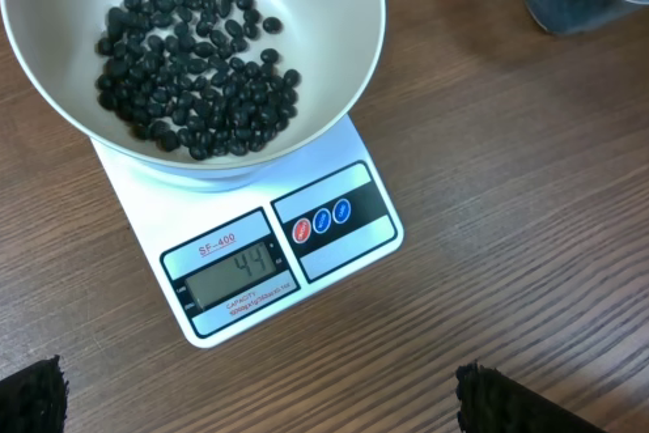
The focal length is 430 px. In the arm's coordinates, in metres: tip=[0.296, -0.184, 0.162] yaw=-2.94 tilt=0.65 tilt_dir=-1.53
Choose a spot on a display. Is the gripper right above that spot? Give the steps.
Display: pixel (242, 268)
Spot straight below the gripper: (236, 339)
Error right in the picture ≈ 0.002 m
Error up in the picture ≈ 0.043 m
Picture right, in the arm's axes = (cos(yaw), sin(yaw)) = (cos(-2.94), sin(-2.94)) = (-0.980, -0.200)
Picture up, in the arm's axes = (-sin(yaw), cos(yaw)) = (0.200, -0.980)
Move = error right × picture right + error up × picture up = 0.002 × (-0.980, -0.200) + 0.043 × (0.200, -0.980) = (0.007, -0.043) m
Target = tip + move = (0.296, -0.184) + (0.007, -0.043) = (0.303, -0.227) m
Length of the move = √(0.007² + (-0.043)²) = 0.044 m
Lined up (within 0.02 m)? 0.044 ≥ 0.02, so no
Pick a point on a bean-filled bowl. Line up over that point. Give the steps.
Bean-filled bowl: pixel (206, 84)
Spot straight below the gripper: (236, 339)
Error right in the picture ≈ -0.023 m
Error up in the picture ≈ 0.144 m
Picture right, in the arm's axes = (cos(yaw), sin(yaw)) = (cos(-2.94), sin(-2.94)) = (-0.980, -0.200)
Picture up, in the arm's axes = (-sin(yaw), cos(yaw)) = (0.200, -0.980)
Move = error right × picture right + error up × picture up = -0.023 × (-0.980, -0.200) + 0.144 × (0.200, -0.980) = (0.051, -0.137) m
Target = tip + move = (0.296, -0.184) + (0.051, -0.137) = (0.347, -0.321) m
Length of the move = √(0.051² + (-0.137)²) = 0.146 m
Lined up before moving (within 0.02 m)? 0.146 ≥ 0.02, so no
